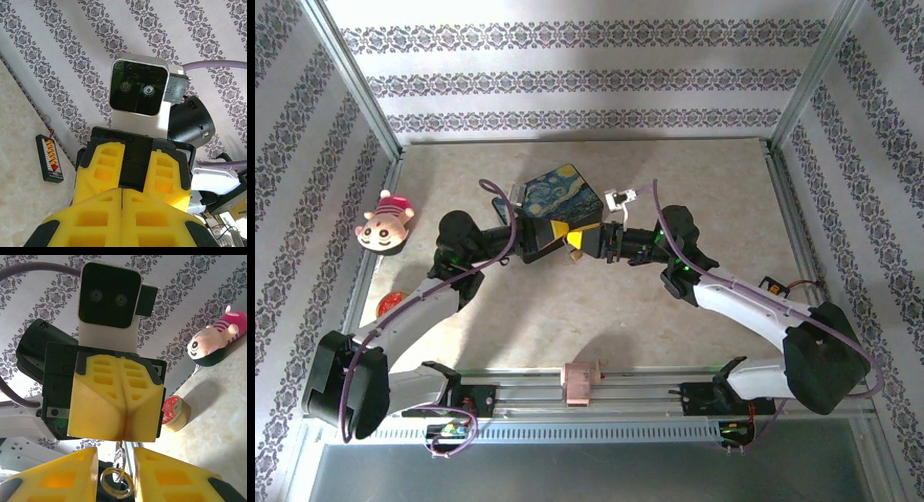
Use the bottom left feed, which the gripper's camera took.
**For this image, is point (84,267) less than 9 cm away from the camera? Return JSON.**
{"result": false}

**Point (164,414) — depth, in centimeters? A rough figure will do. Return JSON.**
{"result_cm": 56}

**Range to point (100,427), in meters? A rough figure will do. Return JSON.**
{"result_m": 0.09}

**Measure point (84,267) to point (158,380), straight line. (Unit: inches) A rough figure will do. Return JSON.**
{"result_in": 4}

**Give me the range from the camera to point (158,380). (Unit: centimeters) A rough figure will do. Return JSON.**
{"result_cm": 12}

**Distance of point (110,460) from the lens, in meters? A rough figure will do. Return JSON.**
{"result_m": 0.77}

